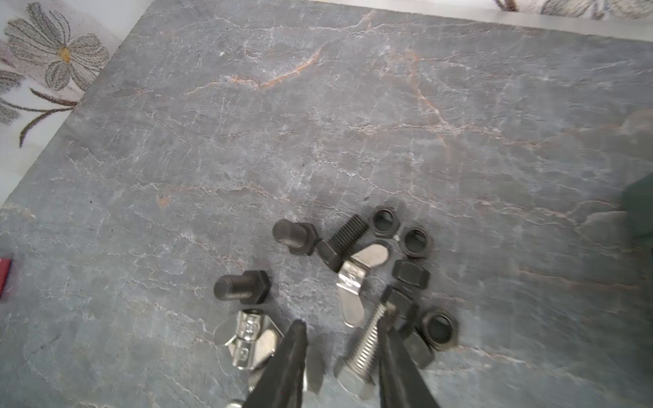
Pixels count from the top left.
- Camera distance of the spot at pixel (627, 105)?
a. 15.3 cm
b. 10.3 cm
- a.
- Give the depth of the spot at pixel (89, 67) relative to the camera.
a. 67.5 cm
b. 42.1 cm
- b.
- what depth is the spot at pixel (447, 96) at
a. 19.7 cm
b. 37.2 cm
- a.
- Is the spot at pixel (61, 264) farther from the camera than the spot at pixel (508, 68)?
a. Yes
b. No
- a.
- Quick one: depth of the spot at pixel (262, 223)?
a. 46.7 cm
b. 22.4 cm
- b.
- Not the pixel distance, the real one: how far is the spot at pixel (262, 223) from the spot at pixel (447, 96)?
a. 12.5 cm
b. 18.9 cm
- b.
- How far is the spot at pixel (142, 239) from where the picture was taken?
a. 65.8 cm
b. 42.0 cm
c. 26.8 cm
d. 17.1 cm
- c.
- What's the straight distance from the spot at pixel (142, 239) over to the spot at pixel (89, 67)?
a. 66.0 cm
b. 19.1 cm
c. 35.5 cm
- c.
